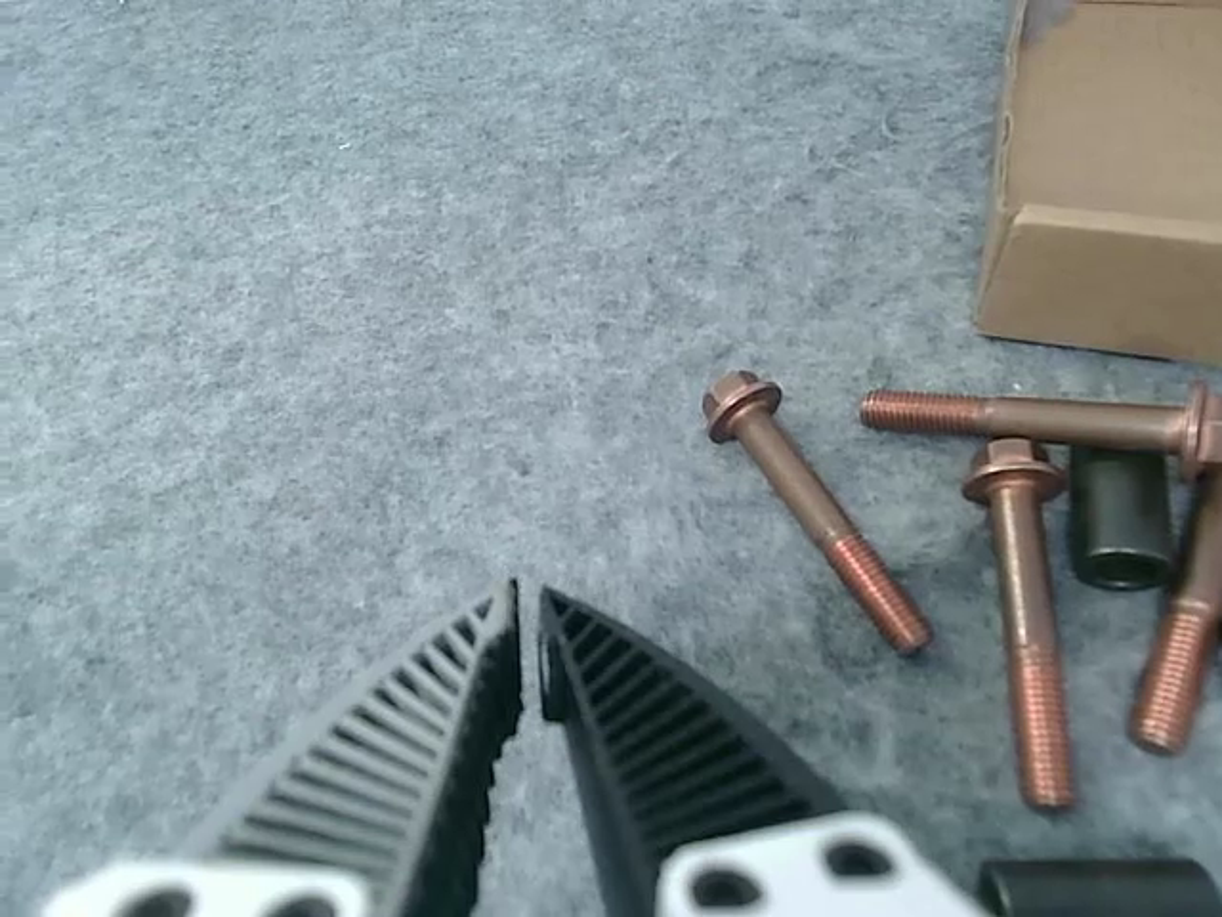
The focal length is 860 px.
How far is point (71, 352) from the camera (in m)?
0.234
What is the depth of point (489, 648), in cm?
11.1
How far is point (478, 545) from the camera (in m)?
0.194
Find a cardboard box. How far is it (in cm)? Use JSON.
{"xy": [1104, 224], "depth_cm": 17.7}
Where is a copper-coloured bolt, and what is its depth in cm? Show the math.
Pixel: (1012, 478)
Endpoints: (1012, 439), (1023, 793)
Size in pixels = √((1023 − 1012)² + (793 − 439)²) = 354 px
Physical size ≈ 6.7 cm
Distance = focal length × physical size ÷ size in pixels = 860 × 6.7 ÷ 354 = 16.3 cm
